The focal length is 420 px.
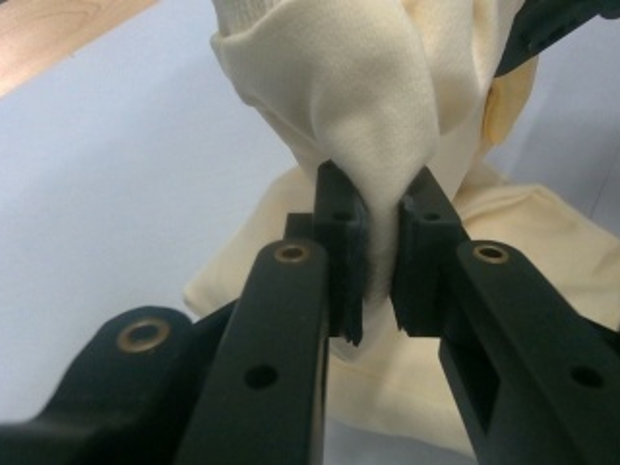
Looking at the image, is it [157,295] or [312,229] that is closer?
[312,229]

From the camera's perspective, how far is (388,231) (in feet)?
0.326

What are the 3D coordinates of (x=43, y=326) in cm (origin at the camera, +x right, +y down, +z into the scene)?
(-11.2, 4.0, 18.4)

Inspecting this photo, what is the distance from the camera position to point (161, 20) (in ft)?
0.917

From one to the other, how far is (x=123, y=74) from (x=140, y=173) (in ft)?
0.242

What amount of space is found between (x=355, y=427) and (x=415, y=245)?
11.5 centimetres

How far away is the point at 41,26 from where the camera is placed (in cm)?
30.1

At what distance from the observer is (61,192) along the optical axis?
216 mm

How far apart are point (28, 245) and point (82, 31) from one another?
177 millimetres

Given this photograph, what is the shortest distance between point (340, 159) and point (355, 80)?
1.8 cm

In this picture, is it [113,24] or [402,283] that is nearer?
[402,283]

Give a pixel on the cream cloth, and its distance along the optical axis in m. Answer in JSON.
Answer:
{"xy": [355, 99], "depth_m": 0.090}

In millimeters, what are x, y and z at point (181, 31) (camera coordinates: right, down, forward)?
(-82, -129, 275)

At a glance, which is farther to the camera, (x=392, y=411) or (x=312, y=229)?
(x=392, y=411)

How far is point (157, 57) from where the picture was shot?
0.263 meters

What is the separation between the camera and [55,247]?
0.202 meters

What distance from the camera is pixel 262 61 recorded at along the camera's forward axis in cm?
9.3

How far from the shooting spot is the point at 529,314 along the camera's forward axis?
6.1 cm
